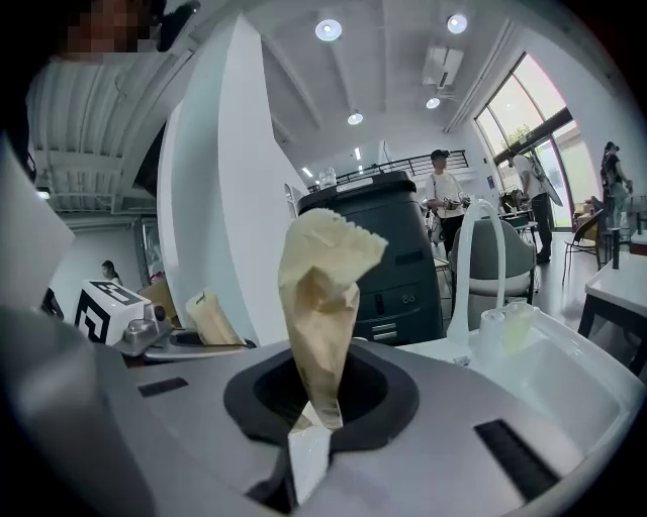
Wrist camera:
Question: How much distance separates the camera from the point at [432, 281], in centimetres? Reply in plain English.
Answer: That's 54.4cm.

Question: please estimate depth for the point at [307, 206]
Answer in centimetres. Reply in plain English.
Answer: I'd estimate 54.7cm.

Question: More than 20cm between the camera and the point at [426, 289]?
Answer: yes

Question: Tell me how far into the scene the point at [377, 284] sits, measured from the camera. Answer in centimetres. Reply in plain English.
Answer: 56.2cm or so.

Question: The point at [367, 216] and the point at [377, 284]: distance, in centimetres? Reply in plain English.
Answer: 25.9cm or so.

Question: Report the depth value at the point at [410, 328]. Answer in centimetres. Reply in plain English.
Answer: Roughly 55.2cm.

